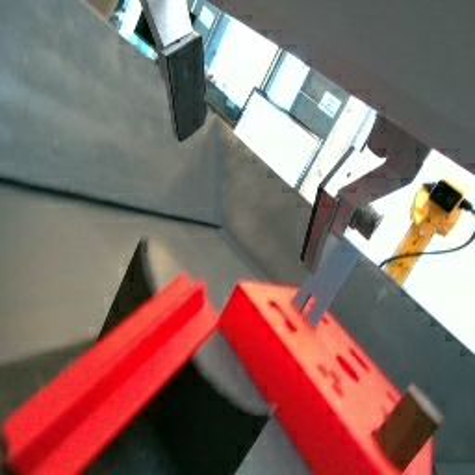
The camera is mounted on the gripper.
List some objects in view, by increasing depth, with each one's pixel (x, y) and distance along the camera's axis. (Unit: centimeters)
- red plastic bar: [65, 425]; 12.3 cm
- brown wooden block: [412, 422]; 25.1 cm
- red plastic bar: [329, 396]; 27.6 cm
- yellow camera mount: [435, 208]; 54.3 cm

